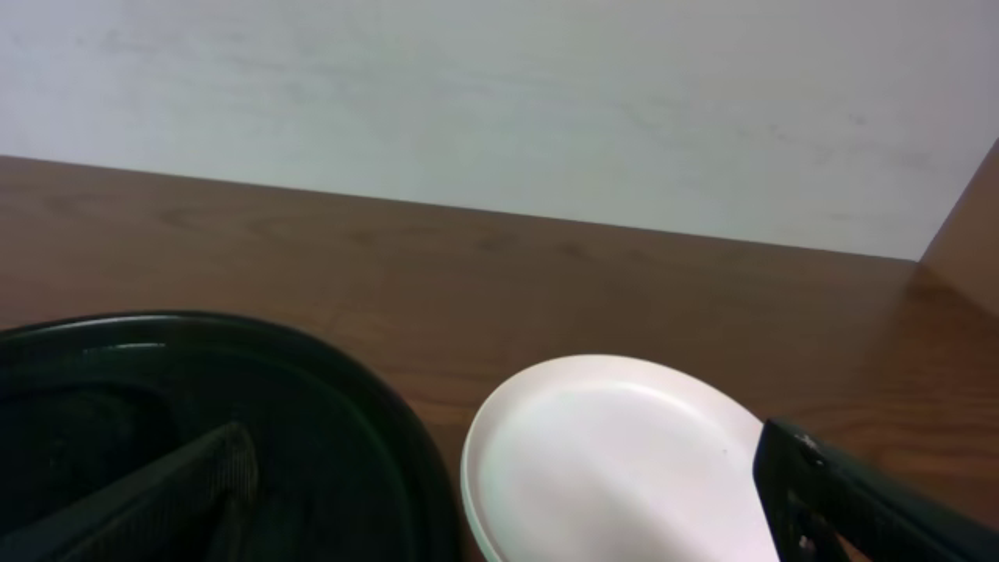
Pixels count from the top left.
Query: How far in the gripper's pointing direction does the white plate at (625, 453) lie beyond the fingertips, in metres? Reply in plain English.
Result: Looking down the gripper's axis, the fingertips are behind the white plate at (625, 453) by 0.166 m.
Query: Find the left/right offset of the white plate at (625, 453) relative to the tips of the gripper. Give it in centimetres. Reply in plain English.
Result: The off-center distance of the white plate at (625, 453) from the gripper centerline is 7.9 cm to the right.
